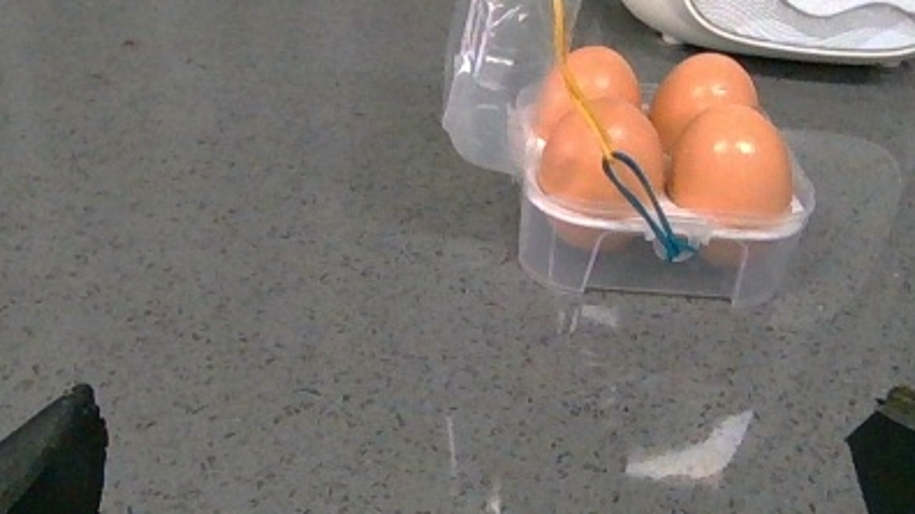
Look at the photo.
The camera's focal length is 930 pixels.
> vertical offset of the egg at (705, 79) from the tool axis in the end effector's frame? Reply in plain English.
The TCP, moving up or down in the gripper's own frame to center on the egg at (705, 79), needs to go 5.6 cm down.
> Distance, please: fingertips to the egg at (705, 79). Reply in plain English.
Right now, the egg at (705, 79) is 27.8 cm from the gripper tips.
